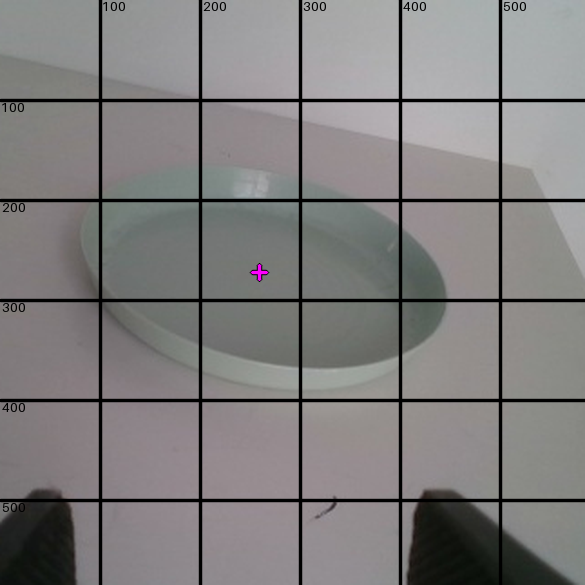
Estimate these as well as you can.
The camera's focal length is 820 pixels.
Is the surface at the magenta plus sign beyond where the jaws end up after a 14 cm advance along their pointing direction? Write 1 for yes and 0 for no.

1

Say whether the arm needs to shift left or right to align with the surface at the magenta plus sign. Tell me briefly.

The answer is right.

